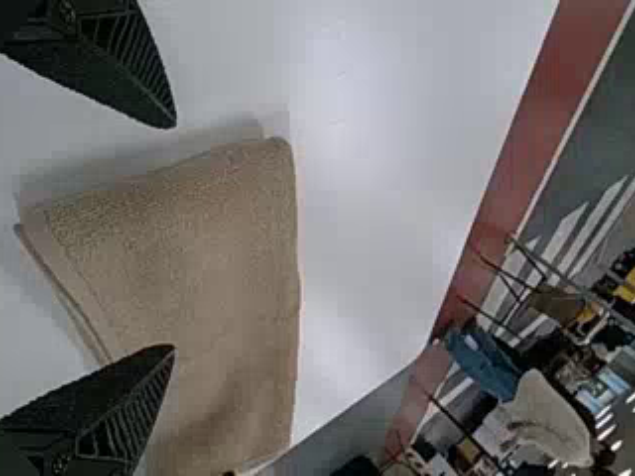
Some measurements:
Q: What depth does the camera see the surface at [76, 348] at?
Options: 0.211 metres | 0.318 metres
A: 0.318 metres
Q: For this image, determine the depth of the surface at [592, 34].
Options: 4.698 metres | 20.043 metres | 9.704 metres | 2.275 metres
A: 2.275 metres
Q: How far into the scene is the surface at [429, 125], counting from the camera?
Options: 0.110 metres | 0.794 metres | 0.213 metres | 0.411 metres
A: 0.411 metres
